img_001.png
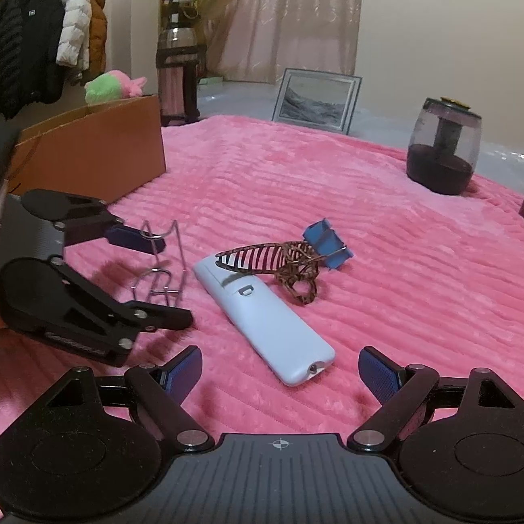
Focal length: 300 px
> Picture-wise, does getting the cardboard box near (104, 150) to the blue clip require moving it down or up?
down
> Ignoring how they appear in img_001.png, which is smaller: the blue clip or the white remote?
the blue clip
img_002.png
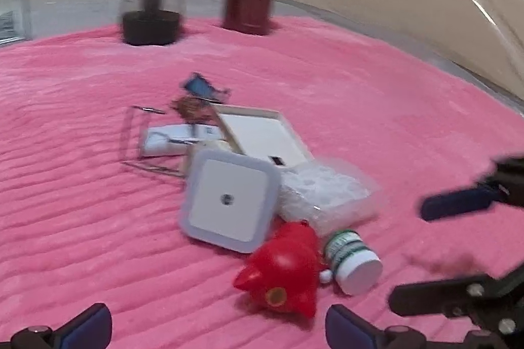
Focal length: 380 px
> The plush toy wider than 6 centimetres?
no
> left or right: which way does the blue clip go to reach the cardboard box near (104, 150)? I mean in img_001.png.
left
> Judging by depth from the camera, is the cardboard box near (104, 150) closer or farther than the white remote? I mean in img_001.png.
farther
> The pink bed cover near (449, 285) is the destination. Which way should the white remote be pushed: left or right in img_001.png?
right
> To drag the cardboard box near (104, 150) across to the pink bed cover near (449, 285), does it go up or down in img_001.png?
down
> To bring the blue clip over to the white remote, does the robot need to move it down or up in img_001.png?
down
